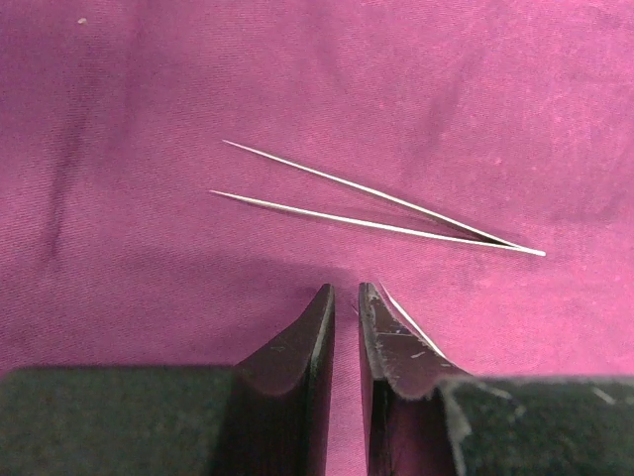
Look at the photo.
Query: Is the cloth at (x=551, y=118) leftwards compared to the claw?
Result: No.
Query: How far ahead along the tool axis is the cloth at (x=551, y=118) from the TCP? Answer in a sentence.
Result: The axial distance from the jaws to the cloth at (x=551, y=118) is 7.7 centimeters.
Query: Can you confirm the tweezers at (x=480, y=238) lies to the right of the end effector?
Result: Yes.
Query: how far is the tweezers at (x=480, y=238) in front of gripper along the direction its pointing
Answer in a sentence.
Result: Along where the gripper points, the separation between its tips and the tweezers at (x=480, y=238) is 3.1 centimeters.
